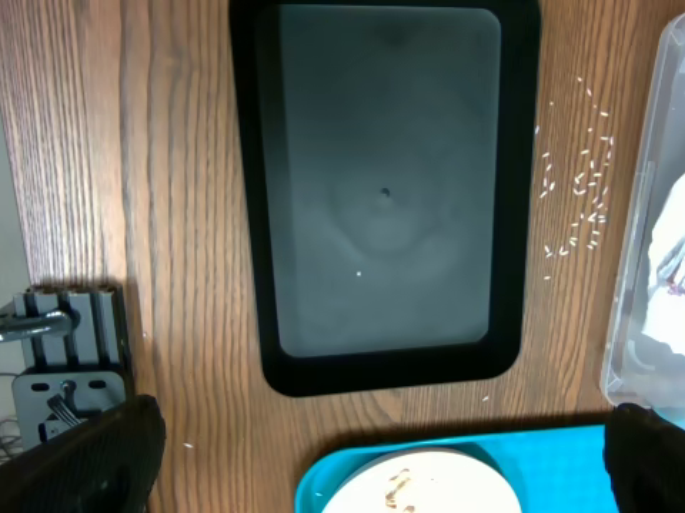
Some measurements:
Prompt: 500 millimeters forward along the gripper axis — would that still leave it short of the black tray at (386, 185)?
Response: Nope.

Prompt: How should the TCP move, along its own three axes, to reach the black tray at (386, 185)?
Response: 1 millimeter left, 28 millimeters down, 252 millimeters forward.

